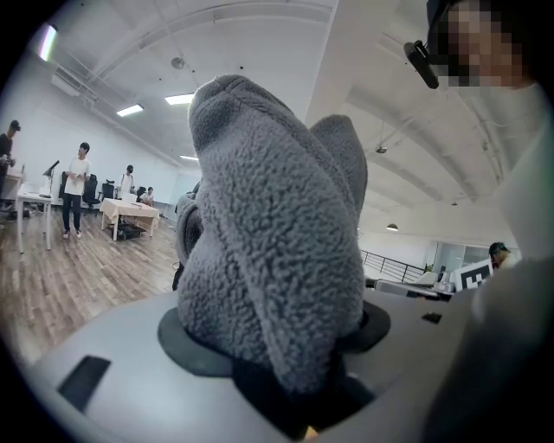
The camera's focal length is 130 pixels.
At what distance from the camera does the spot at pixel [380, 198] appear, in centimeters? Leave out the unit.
505.8
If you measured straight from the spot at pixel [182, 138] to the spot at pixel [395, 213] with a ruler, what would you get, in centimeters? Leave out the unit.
992.9
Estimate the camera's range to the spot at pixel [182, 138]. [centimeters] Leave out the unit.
394.0
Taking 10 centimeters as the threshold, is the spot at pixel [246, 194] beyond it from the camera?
no
